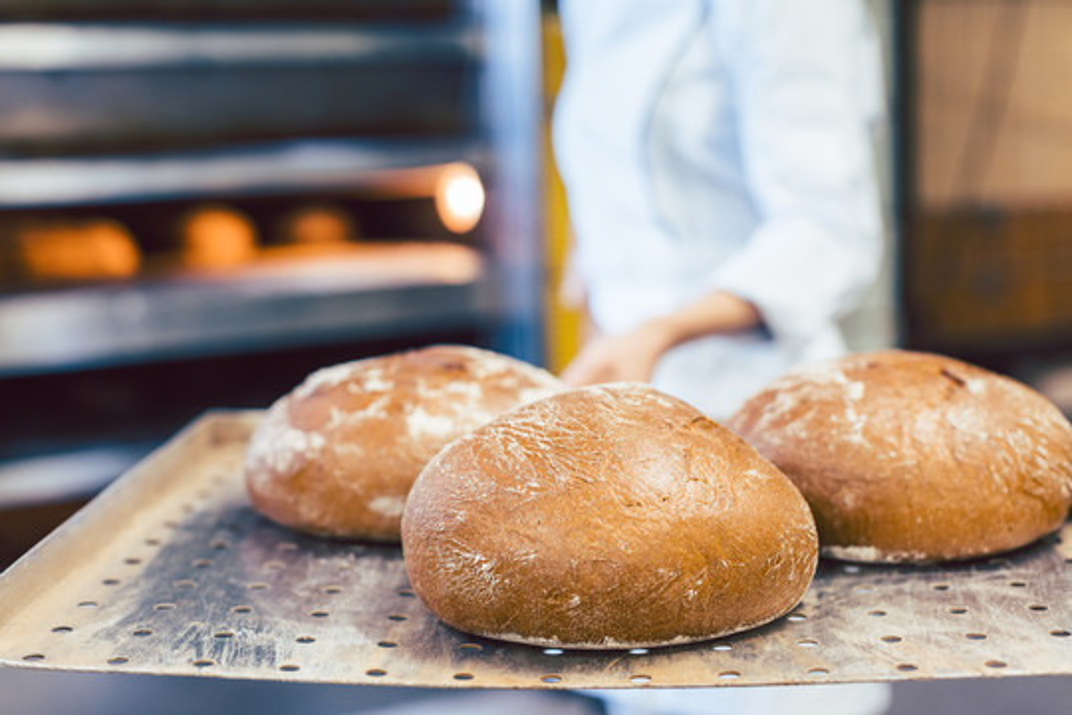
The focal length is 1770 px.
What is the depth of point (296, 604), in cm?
100.5
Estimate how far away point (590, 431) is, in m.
0.979
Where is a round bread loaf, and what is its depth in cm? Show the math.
Location: (606, 527)
Endpoints: (403, 523), (812, 531)
Size in pixels = √((812 - 403)² + (531 - 523)²) = 409 px
True size ≈ 22.0 cm
Distance from the camera = focal length · true size / size in pixels = 1770 · 22.0 / 409 = 95.2 cm
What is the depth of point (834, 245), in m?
1.319
